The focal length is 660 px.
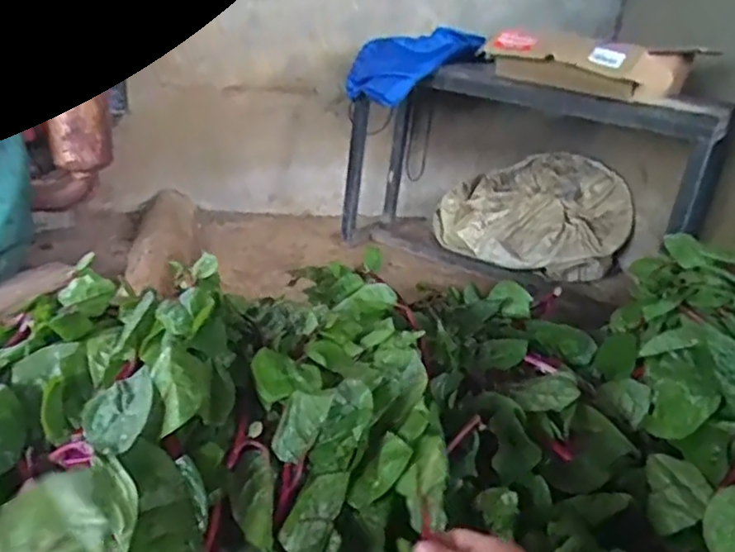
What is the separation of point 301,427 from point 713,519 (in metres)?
0.341

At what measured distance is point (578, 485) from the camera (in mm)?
677

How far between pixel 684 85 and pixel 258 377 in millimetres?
1037

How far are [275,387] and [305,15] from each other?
45.73 inches

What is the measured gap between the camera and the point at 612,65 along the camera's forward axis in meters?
1.053

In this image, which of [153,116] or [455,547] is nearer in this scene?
[455,547]

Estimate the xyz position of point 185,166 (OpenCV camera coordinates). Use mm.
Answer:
(-452, -271, 1633)

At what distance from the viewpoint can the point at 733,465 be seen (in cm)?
57.5

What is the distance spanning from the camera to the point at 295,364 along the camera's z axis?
0.573 m

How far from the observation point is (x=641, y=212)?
154.3 centimetres

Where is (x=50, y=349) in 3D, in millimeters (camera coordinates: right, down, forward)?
(-275, 64, 571)

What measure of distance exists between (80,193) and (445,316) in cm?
74.1

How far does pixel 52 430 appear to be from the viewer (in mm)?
513

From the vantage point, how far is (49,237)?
1.412 m

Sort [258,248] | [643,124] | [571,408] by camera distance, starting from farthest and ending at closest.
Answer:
[258,248], [643,124], [571,408]

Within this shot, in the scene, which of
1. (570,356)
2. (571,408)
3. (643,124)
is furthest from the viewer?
(643,124)

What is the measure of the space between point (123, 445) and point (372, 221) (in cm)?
124.0

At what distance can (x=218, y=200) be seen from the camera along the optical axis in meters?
1.672

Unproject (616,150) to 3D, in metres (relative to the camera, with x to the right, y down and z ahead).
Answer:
(0.588, -0.296, 1.555)

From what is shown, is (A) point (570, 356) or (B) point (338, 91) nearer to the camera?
(A) point (570, 356)

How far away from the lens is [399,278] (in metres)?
1.395

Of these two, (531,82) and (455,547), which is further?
(531,82)

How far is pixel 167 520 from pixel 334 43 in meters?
1.284
